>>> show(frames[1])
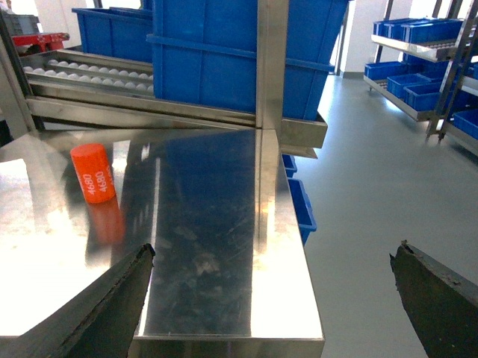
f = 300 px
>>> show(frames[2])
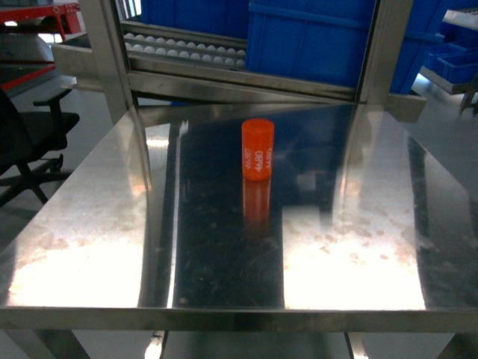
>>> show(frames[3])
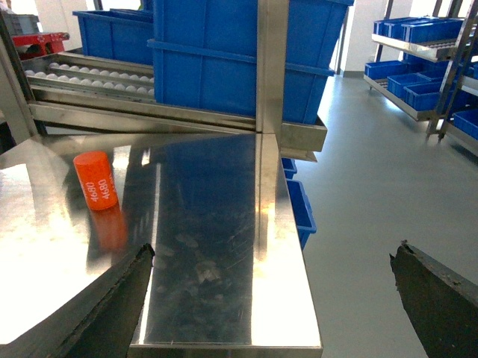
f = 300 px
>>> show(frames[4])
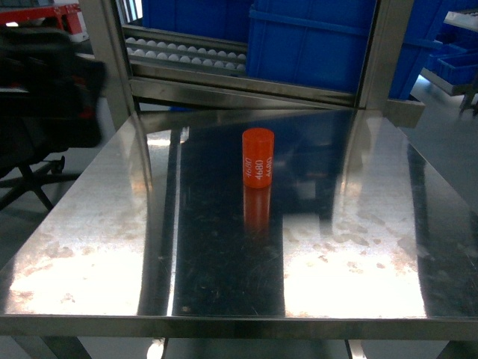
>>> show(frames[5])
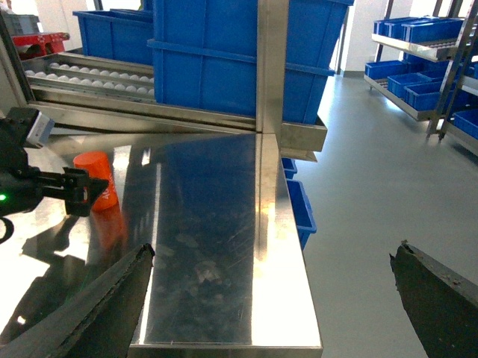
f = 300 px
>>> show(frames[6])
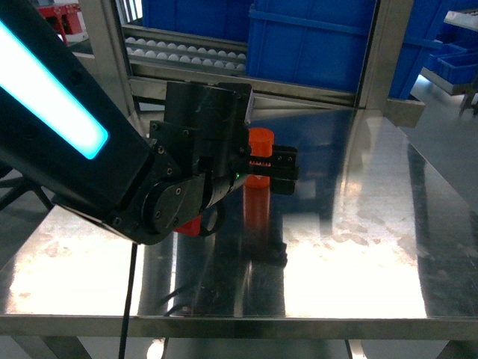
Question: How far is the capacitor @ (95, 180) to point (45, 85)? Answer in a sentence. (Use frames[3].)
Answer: The Euclidean distance from the capacitor @ (95, 180) to point (45, 85) measures 67.4 cm.

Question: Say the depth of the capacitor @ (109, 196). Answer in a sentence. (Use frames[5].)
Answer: The depth at the capacitor @ (109, 196) is 46.7 cm.

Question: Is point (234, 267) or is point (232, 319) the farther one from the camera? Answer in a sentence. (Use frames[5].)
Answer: Of point (234, 267) and point (232, 319), the camera is farther from point (234, 267).

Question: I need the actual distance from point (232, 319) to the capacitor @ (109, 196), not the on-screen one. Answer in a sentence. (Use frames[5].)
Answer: As the crow flies, point (232, 319) to the capacitor @ (109, 196) is 28.3 cm.

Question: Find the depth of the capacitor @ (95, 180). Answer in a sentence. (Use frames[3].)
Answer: The image puts the capacitor @ (95, 180) at a depth of 44.2 cm.

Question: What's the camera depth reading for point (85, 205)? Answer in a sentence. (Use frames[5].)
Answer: Measured from the camera, point (85, 205) is 38.4 cm away.

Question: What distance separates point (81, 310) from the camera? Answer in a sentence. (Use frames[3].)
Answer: Point (81, 310) lies at roughly 7.2 cm from the camera.

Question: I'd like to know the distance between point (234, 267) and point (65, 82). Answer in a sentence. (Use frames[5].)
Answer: The vector from point (234, 267) to point (65, 82) has a length of 88.9 cm.

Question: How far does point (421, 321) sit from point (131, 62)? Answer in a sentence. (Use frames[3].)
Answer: As the crow flies, point (131, 62) to point (421, 321) is 133.5 cm.

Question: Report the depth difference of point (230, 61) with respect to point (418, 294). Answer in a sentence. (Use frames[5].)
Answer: The front-to-back separation from point (418, 294) back to point (230, 61) is 66.8 cm.

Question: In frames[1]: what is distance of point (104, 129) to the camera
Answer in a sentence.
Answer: The depth of point (104, 129) is 74.5 cm.

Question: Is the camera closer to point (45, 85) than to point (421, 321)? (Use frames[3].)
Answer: no

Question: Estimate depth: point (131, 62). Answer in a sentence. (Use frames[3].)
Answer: The distance from the camera to point (131, 62) comes out to 119.6 cm.

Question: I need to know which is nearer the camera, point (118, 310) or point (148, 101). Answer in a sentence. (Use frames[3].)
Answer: Point (118, 310) and point (148, 101) differ in depth, and the closer of them is point (118, 310).

